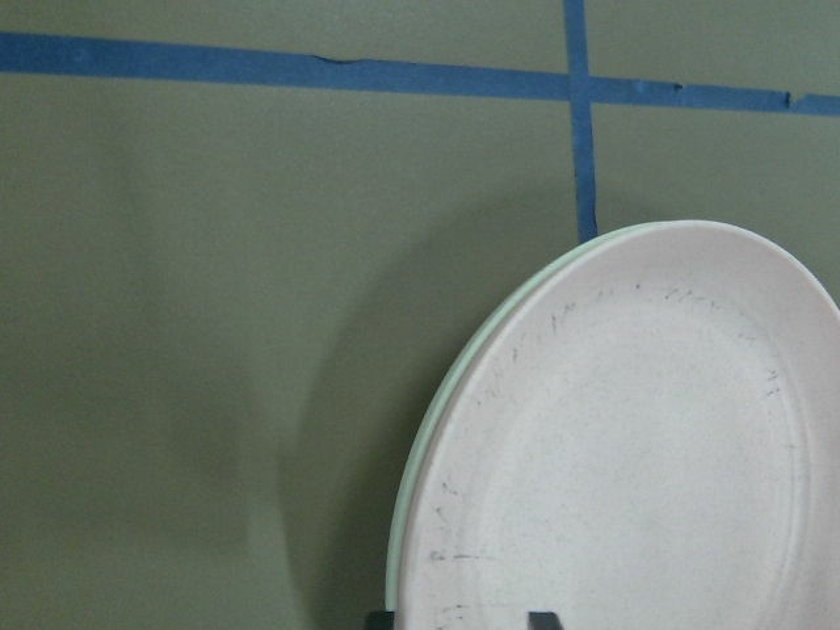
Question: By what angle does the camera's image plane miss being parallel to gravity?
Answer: 65°

